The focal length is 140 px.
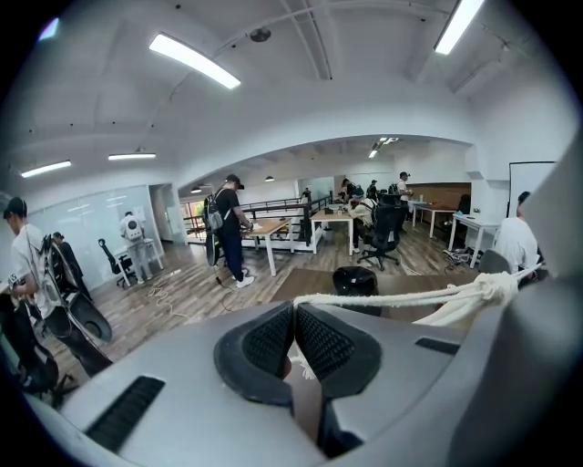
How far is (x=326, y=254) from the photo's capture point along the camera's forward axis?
8.757ft

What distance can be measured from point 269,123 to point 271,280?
293.0cm

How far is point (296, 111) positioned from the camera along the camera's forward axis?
2.08 m

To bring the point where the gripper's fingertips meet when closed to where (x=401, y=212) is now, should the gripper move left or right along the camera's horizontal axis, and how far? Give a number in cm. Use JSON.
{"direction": "right", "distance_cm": 146.1}

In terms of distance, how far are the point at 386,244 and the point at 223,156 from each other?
12.537 ft

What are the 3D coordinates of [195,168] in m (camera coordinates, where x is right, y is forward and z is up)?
(-2.860, 3.326, 1.890)

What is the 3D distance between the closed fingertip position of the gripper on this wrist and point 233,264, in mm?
1921

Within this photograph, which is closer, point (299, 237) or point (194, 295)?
point (194, 295)

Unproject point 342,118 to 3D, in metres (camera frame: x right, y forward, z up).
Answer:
(0.838, 1.886, 1.966)

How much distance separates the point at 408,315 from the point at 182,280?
304.3 centimetres

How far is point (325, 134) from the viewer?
81.59 inches

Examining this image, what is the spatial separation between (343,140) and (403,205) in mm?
1516

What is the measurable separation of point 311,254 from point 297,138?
7.405 ft

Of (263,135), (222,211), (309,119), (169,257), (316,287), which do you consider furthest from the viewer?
(169,257)

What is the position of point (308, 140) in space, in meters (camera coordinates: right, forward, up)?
(0.274, 2.200, 1.670)

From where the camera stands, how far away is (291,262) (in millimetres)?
2506

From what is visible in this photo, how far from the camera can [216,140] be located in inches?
110.69

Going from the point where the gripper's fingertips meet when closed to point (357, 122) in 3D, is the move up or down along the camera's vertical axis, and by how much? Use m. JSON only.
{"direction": "up", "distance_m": 1.905}

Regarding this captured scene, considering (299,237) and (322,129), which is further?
(299,237)

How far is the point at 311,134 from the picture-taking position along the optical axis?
2149mm

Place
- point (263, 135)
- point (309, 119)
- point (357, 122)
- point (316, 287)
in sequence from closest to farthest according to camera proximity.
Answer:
point (316, 287), point (357, 122), point (309, 119), point (263, 135)

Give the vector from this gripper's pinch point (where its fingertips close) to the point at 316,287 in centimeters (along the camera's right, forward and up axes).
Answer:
(10.9, 54.4, -22.1)

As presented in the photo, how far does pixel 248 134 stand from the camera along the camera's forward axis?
2518 millimetres

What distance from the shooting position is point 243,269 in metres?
2.39

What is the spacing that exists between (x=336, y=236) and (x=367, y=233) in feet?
5.16

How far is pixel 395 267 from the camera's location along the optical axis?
1872mm

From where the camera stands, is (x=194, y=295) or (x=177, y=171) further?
(x=177, y=171)
